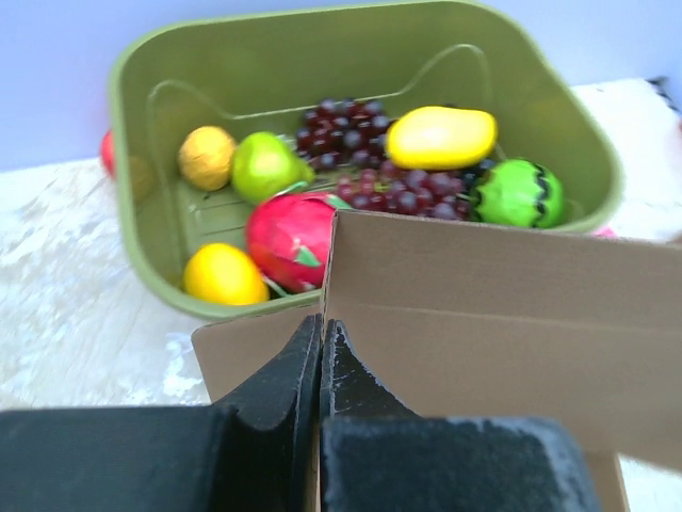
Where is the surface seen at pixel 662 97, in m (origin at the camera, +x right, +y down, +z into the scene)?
(0.495, -0.254, 0.646)

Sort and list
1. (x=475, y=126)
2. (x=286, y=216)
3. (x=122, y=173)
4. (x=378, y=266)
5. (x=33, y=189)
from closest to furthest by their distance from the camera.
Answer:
(x=378, y=266)
(x=122, y=173)
(x=286, y=216)
(x=475, y=126)
(x=33, y=189)

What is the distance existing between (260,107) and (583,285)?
1.251 ft

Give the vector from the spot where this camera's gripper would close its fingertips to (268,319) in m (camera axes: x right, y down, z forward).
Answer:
(-0.034, 0.007, 0.073)

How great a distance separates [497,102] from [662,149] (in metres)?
0.328

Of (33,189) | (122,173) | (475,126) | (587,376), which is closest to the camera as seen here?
(587,376)

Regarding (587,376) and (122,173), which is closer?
(587,376)

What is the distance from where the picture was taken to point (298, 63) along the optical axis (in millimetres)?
416

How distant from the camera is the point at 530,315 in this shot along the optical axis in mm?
178

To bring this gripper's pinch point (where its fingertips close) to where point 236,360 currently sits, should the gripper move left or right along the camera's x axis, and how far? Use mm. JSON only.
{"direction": "left", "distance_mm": 51}

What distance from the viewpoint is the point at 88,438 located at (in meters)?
0.031

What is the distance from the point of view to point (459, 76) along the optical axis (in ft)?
1.514

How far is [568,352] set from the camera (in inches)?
7.68

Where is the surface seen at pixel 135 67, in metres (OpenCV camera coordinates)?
(-0.172, -0.155, 0.334)

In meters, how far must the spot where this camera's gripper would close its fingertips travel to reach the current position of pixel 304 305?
0.106

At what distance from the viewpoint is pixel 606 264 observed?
15.6 centimetres

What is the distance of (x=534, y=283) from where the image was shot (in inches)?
6.47

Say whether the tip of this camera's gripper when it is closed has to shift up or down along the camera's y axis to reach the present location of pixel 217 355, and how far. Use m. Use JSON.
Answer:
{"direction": "down", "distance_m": 0.026}

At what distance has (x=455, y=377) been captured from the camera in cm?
21.0

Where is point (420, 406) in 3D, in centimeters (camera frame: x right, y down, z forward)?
(4.0, 8.1, 22.8)

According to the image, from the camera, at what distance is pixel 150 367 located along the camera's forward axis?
38.2 cm

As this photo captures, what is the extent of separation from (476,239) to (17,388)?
1.365 feet

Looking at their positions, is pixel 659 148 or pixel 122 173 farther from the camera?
pixel 659 148

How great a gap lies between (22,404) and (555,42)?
72.2 centimetres

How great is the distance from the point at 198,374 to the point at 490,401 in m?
0.270

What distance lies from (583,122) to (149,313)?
43.6 centimetres
